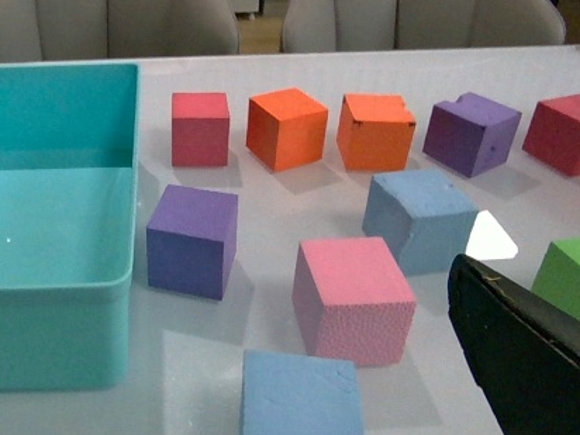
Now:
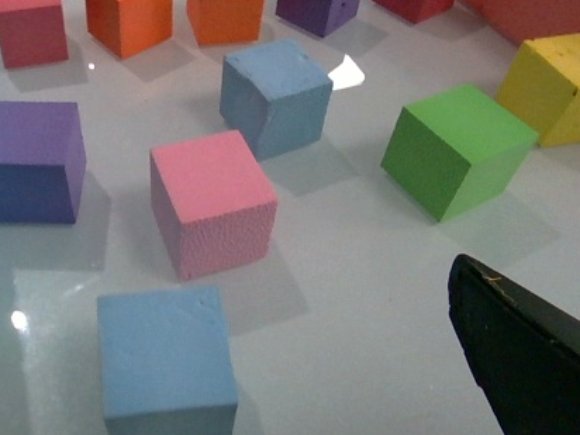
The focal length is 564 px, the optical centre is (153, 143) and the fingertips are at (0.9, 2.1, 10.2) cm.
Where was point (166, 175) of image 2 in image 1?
[313, 263]
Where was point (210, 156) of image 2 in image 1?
[354, 255]
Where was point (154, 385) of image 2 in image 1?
[290, 431]
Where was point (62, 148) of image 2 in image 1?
[223, 228]
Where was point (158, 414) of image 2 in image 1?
out of view
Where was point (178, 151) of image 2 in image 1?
[325, 246]
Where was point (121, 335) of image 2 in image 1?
[263, 384]
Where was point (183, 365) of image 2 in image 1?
[318, 420]
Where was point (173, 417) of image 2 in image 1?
out of view
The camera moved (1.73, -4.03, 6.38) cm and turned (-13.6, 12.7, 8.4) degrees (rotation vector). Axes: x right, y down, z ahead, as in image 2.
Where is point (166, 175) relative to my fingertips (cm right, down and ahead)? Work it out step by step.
In image 1: (313, 263)
Lens distortion: small
With the camera's turn undone = (313, 263) rotated by (13.6, -12.7, -8.4) degrees = (187, 111)
Shift in y = 111 − 175 = -64 px
Pixels from centre = 111 − 143 = -32 px
Depth = (focal length × move down − pixels from centre × move ahead) ÷ shift = (564 × (-4.03) − (-32) × 6.38) ÷ (-64) = (-2272.92 − (-204.16)) ÷ (-64) = -2068.76 ÷ (-64) = 32.3 cm
Right of the camera = (x − centre x) × depth ÷ focal length = (166 − 153) × 32.3 ÷ 564 = 0.7 cm
Down from the camera = (y − centre y) × depth ÷ focal length = (175 − 143) × 32.3 ÷ 564 = 1.8 cm
From the fingertips = (right, down, depth) − fingertips = (0.7, 1.8, 32.3) − (0.9, 2.1, 10.2) = (-0.2, -0.3, 22.1) cm
If I closed now, would that point be between the fingertips? no
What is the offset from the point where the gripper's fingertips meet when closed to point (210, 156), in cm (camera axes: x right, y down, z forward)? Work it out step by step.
In image 1: (354, 255)
Lens distortion: small
With the camera's turn undone = (354, 255) rotated by (13.6, -12.7, -8.4) degrees = (223, 98)
Shift in y = 98 − 156 = -58 px
Pixels from centre = 98 − 143 = -45 px
Depth = (focal length × move down − pixels from centre × move ahead) ÷ shift = (564 × (-4.03) − (-45) × 6.38) ÷ (-58) = (-2272.92 − (-287.1)) ÷ (-58) = -1985.82 ÷ (-58) = 34.2 cm
Right of the camera = (x − centre x) × depth ÷ focal length = (210 − 153) × 34.2 ÷ 564 = 3.5 cm
Down from the camera = (y − centre y) × depth ÷ focal length = (156 − 143) × 34.2 ÷ 564 = 0.8 cm
From the fingertips = (right, down, depth) − fingertips = (3.5, 0.8, 34.2) − (0.9, 2.1, 10.2) = (2.6, -1.3, 24.0) cm
If I closed now, would that point be between the fingertips? no
